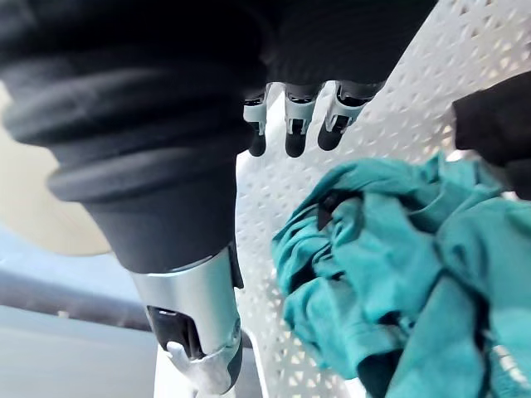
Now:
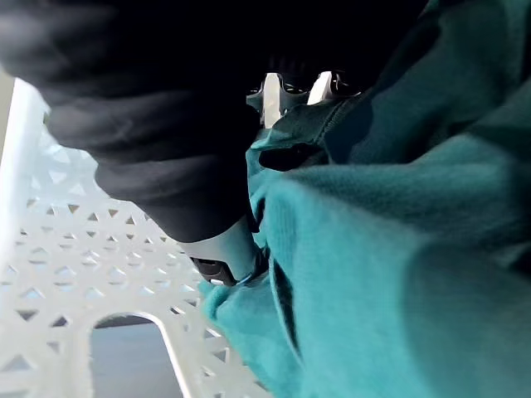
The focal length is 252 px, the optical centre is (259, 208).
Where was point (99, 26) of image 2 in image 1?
on the gripper
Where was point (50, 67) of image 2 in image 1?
on the gripper
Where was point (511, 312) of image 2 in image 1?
on the gripper
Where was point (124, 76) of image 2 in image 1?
on the gripper
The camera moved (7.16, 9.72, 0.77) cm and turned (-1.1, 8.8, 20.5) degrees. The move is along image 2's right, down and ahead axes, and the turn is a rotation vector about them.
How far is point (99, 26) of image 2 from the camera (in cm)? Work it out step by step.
Match in image 1: it moves with the camera, so can't triangulate
Depth by eye ≈ 3.9 cm
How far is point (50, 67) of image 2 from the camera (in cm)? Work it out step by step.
Match in image 1: it moves with the camera, so can't triangulate
Depth by eye ≈ 4.4 cm
